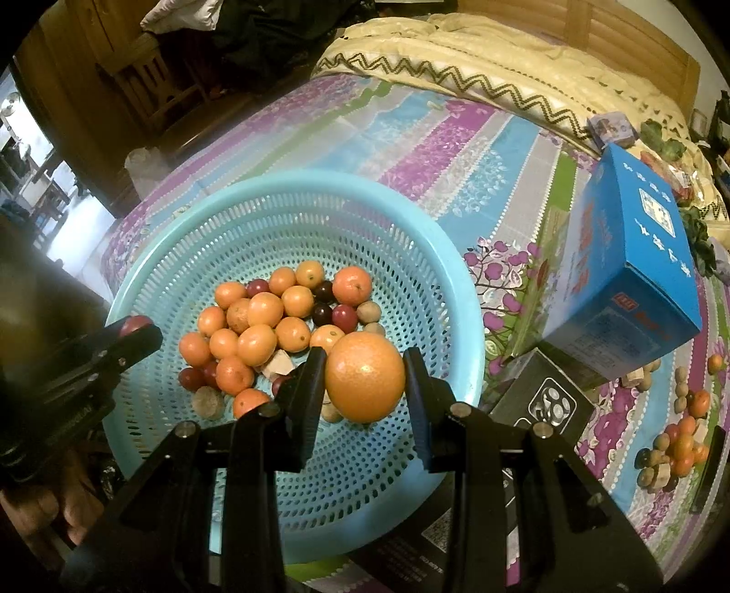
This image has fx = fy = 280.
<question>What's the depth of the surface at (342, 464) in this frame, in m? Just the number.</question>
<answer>0.221</answer>
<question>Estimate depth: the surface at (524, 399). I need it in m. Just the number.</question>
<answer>0.150</answer>
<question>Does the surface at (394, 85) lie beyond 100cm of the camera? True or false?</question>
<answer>False</answer>
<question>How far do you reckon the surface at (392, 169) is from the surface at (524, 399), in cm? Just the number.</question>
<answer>37.7</answer>
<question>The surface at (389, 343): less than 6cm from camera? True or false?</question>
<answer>False</answer>
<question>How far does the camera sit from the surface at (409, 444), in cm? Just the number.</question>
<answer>17.3</answer>
